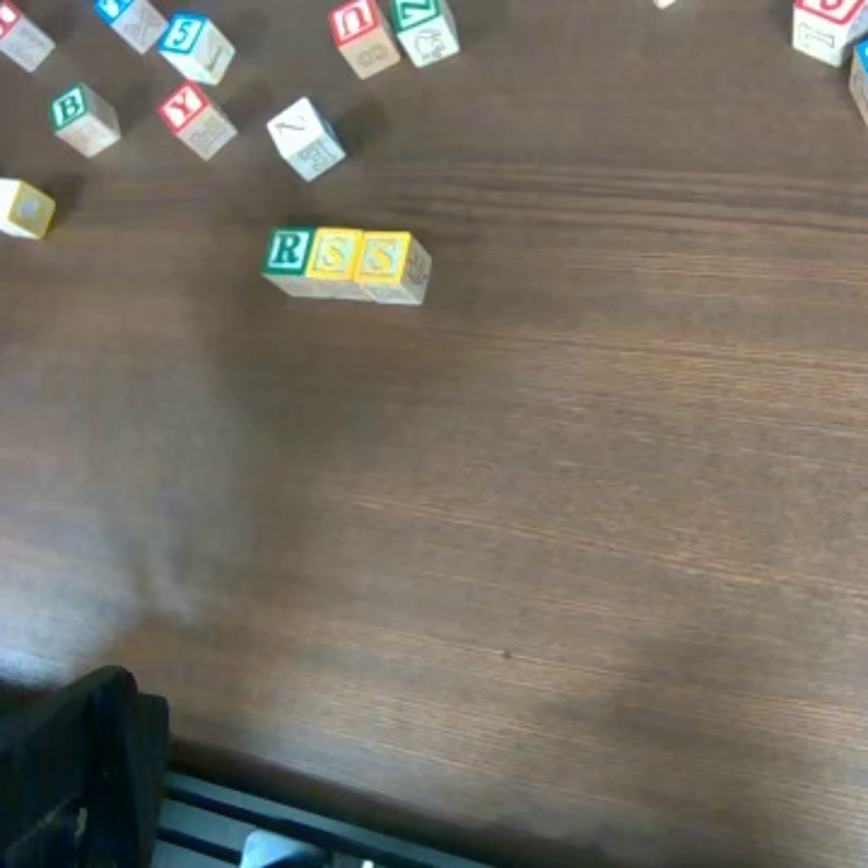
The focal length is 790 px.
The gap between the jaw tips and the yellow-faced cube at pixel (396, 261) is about 14.3 inches.
